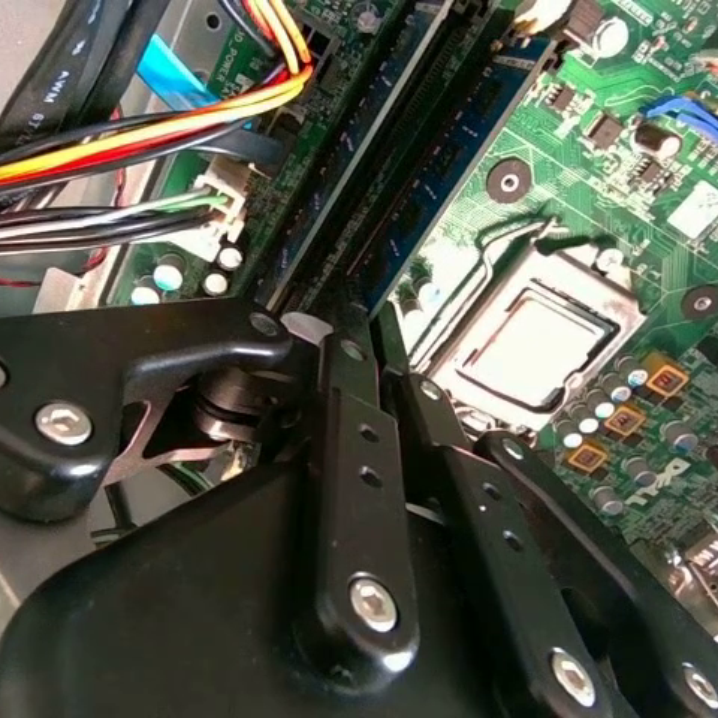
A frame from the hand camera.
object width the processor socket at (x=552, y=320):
55 millimeters
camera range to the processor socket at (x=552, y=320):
174 millimeters
